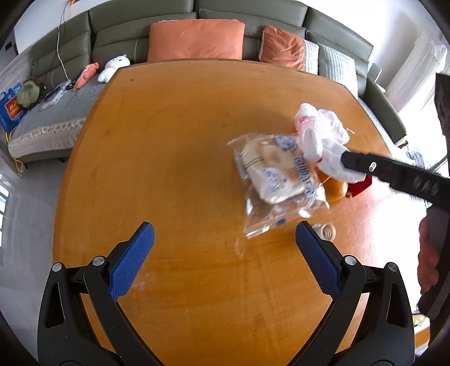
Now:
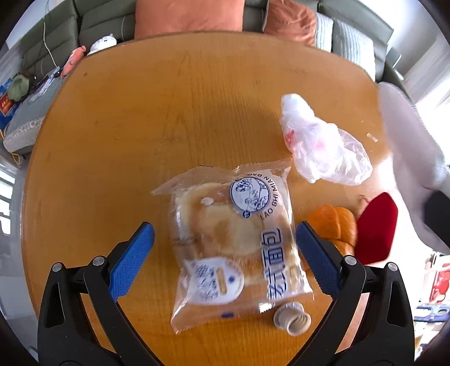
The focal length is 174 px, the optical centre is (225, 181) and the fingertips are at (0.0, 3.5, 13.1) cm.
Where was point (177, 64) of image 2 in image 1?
[213, 81]
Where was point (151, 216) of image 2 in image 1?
[217, 167]
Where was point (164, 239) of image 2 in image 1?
[228, 181]
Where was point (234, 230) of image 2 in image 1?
[281, 156]
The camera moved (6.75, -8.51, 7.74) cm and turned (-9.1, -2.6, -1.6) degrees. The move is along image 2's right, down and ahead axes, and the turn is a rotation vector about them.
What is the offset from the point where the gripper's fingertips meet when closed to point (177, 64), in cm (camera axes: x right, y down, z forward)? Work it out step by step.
In image 1: (213, 81)
Lens distortion: too large to triangulate
Depth by eye: about 20.7 cm
Right of the camera: about -7.1 cm
Down from the camera: about -17.1 cm
Offset = (right, down, depth) - fingertips = (-7.1, -17.1, 20.7) - (0.0, 3.5, 13.1) = (-7.1, -20.6, 7.6) cm
Between the fingers? no
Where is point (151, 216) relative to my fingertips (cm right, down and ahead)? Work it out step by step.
In image 1: (217, 167)
Lens distortion: small
Corrected for the turn = (217, 167) rotated by (9.1, 2.6, 1.6) degrees = (226, 138)
Parallax in y = 138 - 216 = -78 px
Pixels from centre = 138 - 181 = -43 px
Depth = (focal length * move down - pixels from centre * move ahead) / parallax = (174 * (-8.51) - (-43) * 7.74) / (-78) = (-1480.74 - (-332.82)) / (-78) = -1147.92 / (-78) = 14.7 cm
Right of the camera: about -6.8 cm
Down from the camera: about 3.3 cm
Offset = (right, down, depth) - fingertips = (-6.8, 3.3, 14.7) - (0.0, 3.5, 13.1) = (-6.8, -0.2, 1.6) cm
Between the fingers? no
